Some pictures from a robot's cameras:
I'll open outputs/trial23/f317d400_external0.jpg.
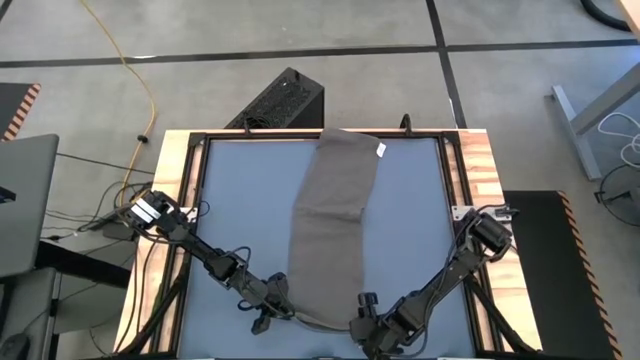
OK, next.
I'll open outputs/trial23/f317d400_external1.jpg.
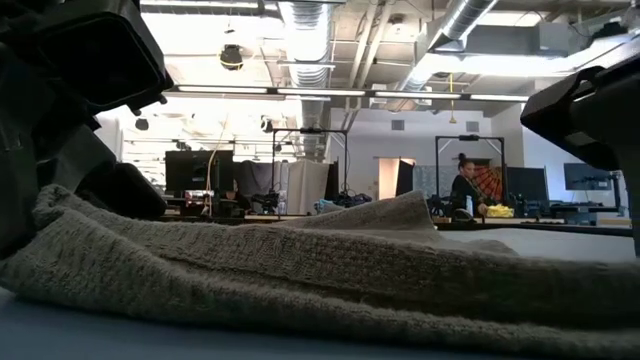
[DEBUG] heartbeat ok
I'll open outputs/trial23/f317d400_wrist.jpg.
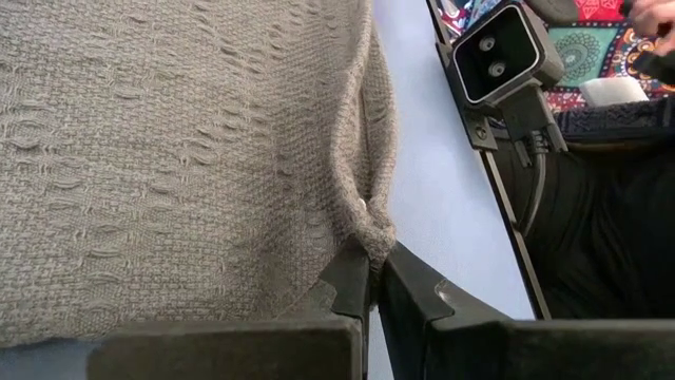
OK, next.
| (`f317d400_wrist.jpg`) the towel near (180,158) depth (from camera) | 12.0 cm |
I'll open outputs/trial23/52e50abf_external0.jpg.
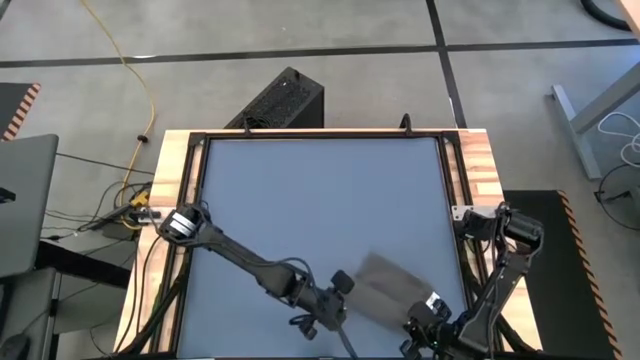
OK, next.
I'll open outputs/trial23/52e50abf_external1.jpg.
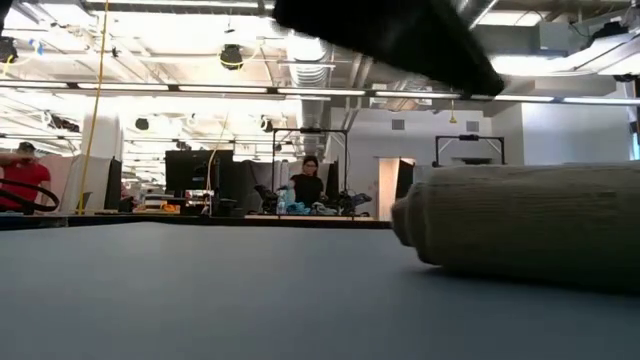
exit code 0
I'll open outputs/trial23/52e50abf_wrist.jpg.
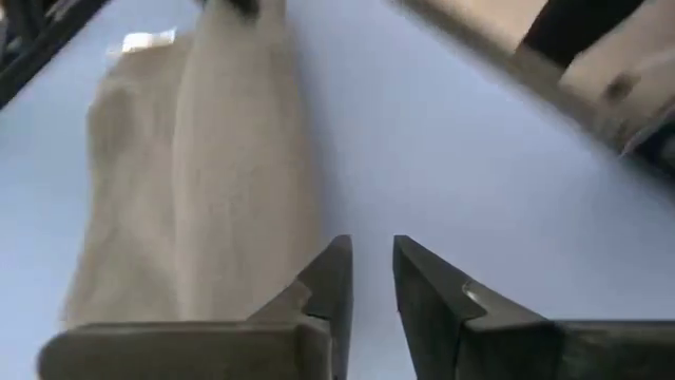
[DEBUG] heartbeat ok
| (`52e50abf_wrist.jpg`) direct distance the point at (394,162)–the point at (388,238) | 4.4 cm |
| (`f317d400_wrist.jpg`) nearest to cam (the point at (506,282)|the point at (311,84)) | the point at (311,84) |
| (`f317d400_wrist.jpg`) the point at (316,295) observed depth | 6.8 cm |
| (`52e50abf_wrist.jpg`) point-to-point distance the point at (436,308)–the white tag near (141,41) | 30.4 cm |
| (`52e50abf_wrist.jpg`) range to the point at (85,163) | 24.9 cm |
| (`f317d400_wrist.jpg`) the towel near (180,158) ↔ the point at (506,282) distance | 16.6 cm |
